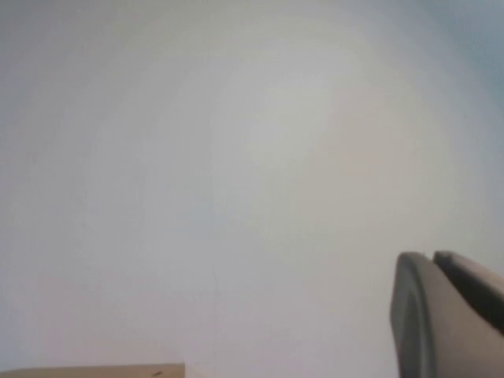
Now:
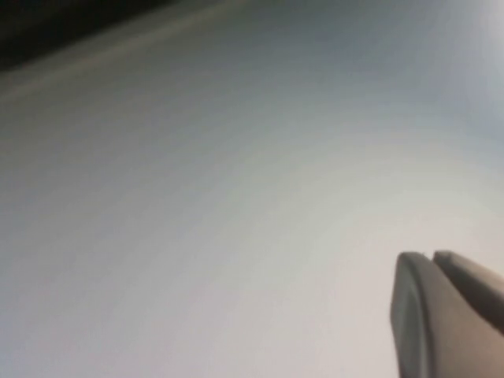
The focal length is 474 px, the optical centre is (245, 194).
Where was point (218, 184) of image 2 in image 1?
out of view
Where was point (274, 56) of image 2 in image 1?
out of view
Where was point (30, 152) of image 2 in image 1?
out of view
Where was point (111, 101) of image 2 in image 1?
out of view
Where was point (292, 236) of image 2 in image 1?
out of view
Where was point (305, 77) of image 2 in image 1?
out of view
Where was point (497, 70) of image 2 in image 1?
out of view
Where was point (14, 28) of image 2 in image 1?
out of view
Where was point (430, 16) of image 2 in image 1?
out of view
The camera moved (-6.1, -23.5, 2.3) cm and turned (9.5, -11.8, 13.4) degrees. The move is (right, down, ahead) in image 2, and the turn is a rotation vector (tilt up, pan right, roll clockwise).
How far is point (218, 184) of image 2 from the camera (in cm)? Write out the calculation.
In image 1: out of view, so can't triangulate
Depth ≈ 78.5 cm
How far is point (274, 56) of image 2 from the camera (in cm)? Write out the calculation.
In image 1: out of view, so can't triangulate
Depth ≈ 95.8 cm
